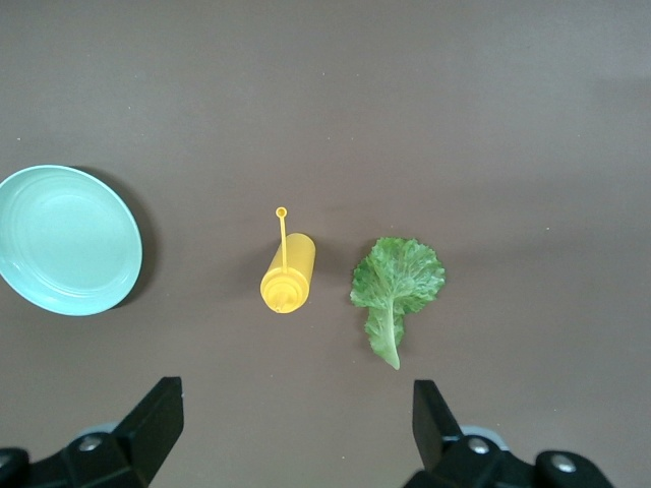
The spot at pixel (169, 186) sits 20 in from the camera.
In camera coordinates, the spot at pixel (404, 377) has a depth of 22 in.
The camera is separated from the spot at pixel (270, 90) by 18 in.
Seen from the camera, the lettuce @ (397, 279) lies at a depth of 20 in.
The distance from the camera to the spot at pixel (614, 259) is 20 in.
